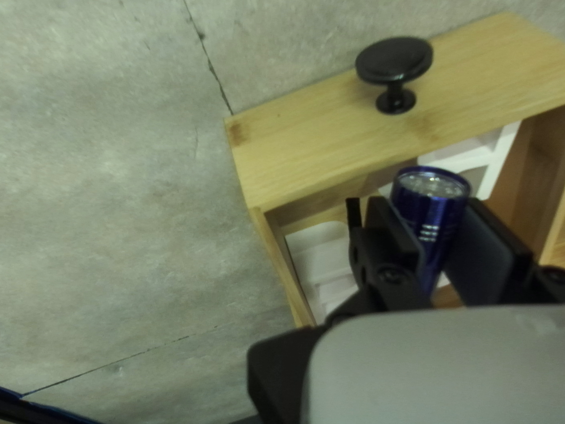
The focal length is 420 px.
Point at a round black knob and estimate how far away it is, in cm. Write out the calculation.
Location: (394, 61)
Edges: (378, 84), (432, 52)
Size in the image = √((432 - 378)² + (84 - 52)²) = 63 px
True size ≈ 2.3 cm
Depth = focal length × true size / size in the image = 420 × 2.3 / 63 = 15.3 cm
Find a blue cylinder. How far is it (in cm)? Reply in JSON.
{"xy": [431, 190], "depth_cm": 14.9}
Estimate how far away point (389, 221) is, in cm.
13.6
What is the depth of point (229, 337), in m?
0.422
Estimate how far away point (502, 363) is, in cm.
7.0
